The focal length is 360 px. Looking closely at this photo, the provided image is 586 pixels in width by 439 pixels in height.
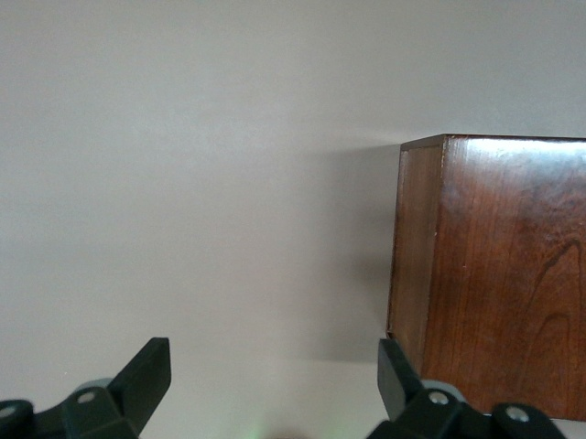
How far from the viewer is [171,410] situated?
2.327 feet

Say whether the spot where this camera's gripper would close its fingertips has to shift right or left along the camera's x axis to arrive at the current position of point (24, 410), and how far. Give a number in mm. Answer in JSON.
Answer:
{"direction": "left", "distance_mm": 78}

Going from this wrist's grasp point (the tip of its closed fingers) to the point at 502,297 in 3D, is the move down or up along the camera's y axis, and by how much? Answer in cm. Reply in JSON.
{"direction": "down", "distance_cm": 2.6}

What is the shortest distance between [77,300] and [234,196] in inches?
14.79

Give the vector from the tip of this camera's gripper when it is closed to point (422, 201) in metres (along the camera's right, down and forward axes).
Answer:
(0.176, -0.091, 0.299)

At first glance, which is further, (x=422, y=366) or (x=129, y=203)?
(x=129, y=203)

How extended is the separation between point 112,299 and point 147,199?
0.690 feet

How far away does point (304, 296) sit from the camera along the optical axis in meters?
0.654

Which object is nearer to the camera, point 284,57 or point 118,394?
point 118,394

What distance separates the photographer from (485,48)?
1.866 feet

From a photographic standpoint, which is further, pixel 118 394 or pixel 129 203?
pixel 129 203

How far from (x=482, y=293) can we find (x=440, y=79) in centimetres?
36.0

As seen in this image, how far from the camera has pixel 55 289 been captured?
0.681m

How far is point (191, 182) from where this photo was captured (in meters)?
0.634

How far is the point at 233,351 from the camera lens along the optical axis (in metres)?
0.681

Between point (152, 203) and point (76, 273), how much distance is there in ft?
0.683

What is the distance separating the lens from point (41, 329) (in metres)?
0.696

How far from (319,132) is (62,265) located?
54.4cm

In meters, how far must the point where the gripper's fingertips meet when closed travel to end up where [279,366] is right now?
0.558

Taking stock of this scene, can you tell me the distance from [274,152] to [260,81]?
0.120 metres

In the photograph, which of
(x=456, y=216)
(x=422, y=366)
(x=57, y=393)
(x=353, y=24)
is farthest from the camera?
(x=57, y=393)

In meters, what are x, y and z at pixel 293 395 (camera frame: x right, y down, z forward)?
(-0.005, 0.335, 0.688)

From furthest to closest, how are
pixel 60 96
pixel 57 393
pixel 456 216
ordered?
1. pixel 57 393
2. pixel 60 96
3. pixel 456 216

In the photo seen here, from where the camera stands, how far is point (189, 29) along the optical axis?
1.943ft

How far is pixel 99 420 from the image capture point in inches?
3.76

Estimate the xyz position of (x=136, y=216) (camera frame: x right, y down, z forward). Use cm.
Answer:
(-29.2, -1.3, 64.9)

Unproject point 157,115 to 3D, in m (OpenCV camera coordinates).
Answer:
(-0.243, -0.189, 0.619)
